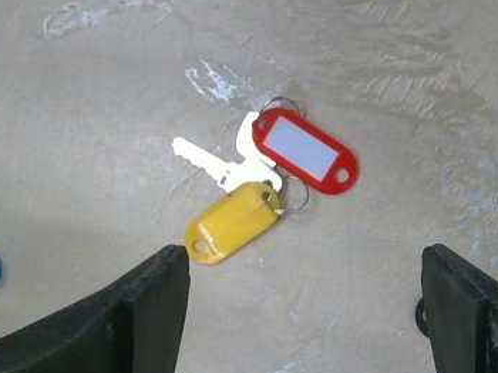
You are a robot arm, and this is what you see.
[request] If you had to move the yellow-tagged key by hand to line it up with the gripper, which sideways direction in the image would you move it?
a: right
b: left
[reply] a
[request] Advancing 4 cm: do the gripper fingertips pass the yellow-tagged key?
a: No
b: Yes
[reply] a
